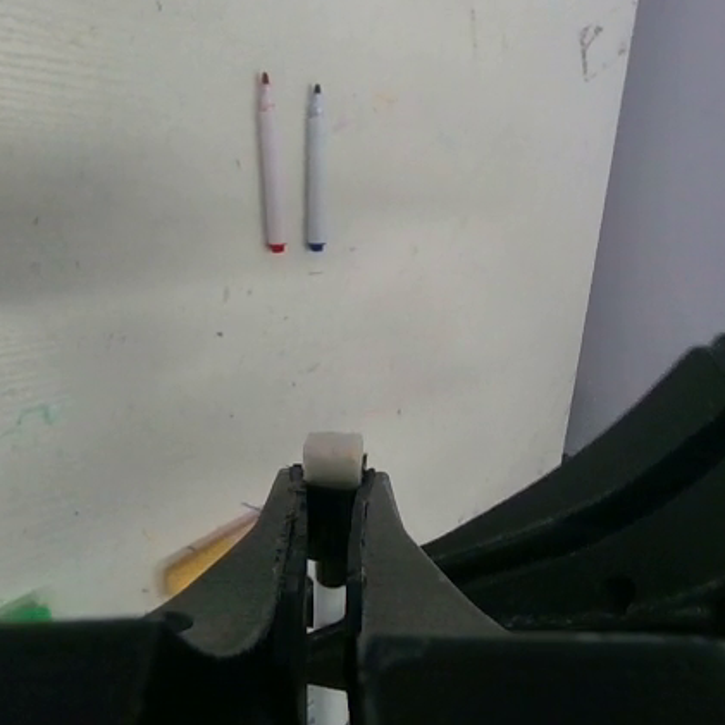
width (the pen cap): 0.5 inches
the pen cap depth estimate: 5.3 inches
